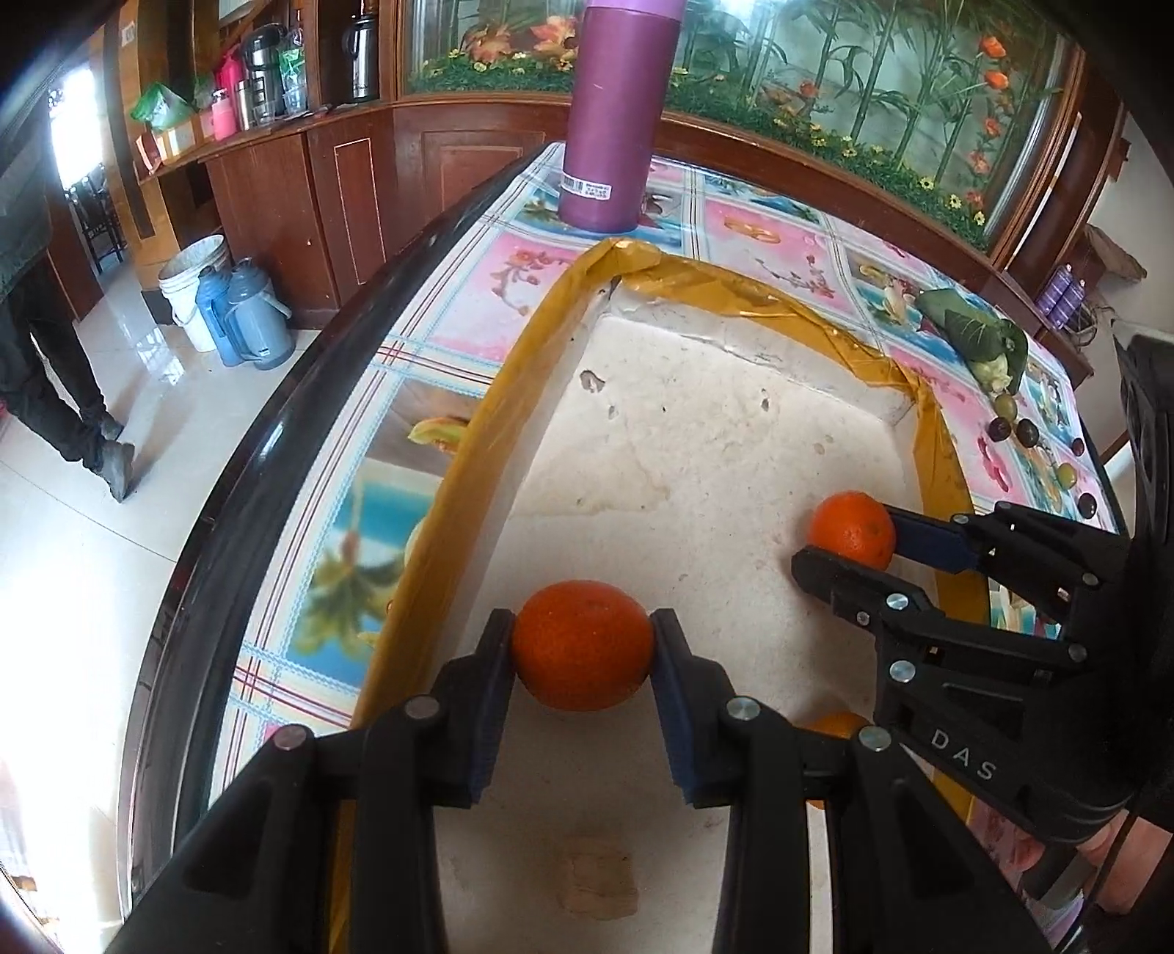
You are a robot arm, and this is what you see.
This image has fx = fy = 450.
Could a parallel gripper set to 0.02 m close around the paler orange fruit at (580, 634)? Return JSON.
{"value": false}
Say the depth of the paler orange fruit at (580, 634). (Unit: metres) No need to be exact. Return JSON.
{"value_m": 0.10}
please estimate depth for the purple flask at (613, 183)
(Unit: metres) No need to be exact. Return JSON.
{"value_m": 0.25}
